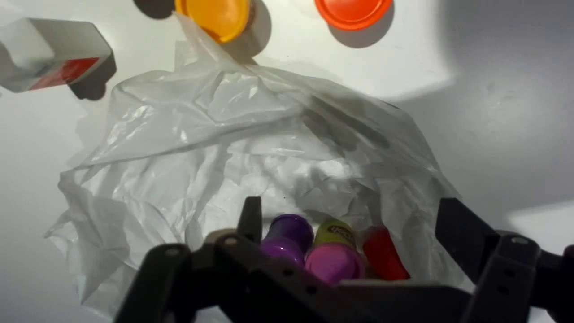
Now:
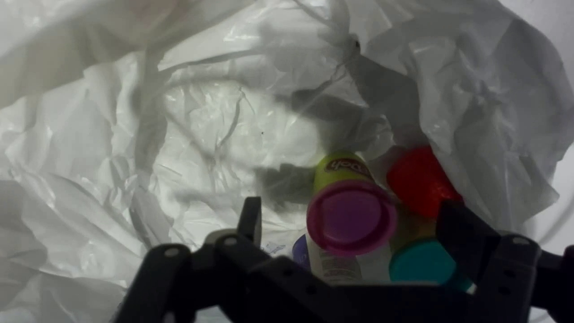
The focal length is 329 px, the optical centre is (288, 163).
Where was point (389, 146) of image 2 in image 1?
[368, 225]
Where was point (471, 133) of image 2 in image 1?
[412, 232]
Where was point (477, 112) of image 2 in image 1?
[415, 220]
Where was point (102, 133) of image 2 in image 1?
[184, 183]
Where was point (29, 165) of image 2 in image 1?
[135, 194]
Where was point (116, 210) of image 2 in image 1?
[178, 231]
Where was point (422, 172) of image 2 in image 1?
[386, 247]
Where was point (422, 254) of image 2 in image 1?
hidden
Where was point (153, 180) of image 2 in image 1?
[202, 214]
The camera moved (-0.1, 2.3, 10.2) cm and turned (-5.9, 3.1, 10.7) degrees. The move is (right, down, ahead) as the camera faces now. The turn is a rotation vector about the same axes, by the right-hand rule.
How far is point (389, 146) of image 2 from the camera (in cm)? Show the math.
Match in image 1: (368, 225)
Lens distortion: small
Without the rotation = (368, 225) rotated by (5.9, -3.1, -10.7) degrees = (355, 176)
Parallax in x = 355 - 389 = -34 px
Pixels from centre = 355 - 288 = 67 px
Depth = (focal length * move right - pixels from centre * move ahead) / parallax = (329 * (-0.1) - 67 * 10.2) / (-34) = (-32.9 - 683.4) / (-34) = -716.3 / (-34) = 21.1 cm
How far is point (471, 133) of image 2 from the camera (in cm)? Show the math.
Match in image 1: (412, 232)
Lens distortion: small
Without the rotation = (412, 232) rotated by (5.9, -3.1, -10.7) degrees = (398, 175)
Parallax in x = 398 - 471 = -73 px
Pixels from centre = 398 - 288 = 110 px
Depth = (focal length * move right - pixels from centre * move ahead) / parallax = (329 * (-0.1) - 110 * 10.2) / (-73) = (-32.9 - 1122) / (-73) = -1154.9 / (-73) = 15.8 cm
